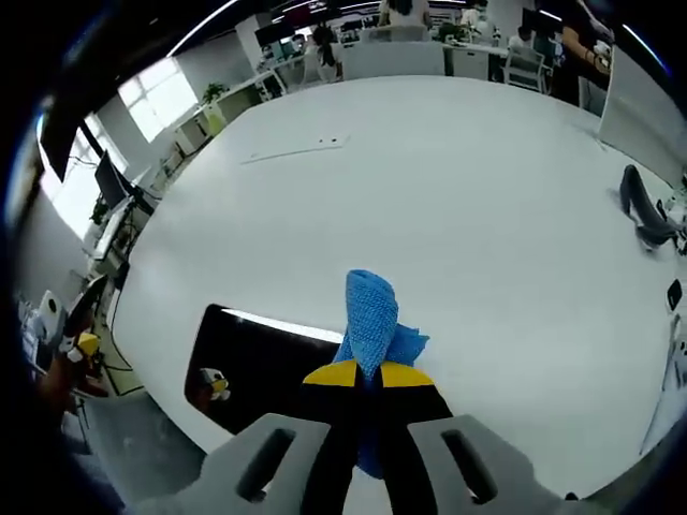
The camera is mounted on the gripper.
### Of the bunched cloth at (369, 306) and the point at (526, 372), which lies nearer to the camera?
The bunched cloth at (369, 306)

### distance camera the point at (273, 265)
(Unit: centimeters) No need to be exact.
~30 cm

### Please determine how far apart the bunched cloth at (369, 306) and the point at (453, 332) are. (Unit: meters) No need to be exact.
~0.14 m

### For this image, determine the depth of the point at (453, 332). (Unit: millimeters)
~204 mm

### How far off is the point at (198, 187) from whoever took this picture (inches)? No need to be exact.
~21 in

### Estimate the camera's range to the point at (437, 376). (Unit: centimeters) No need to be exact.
~19 cm

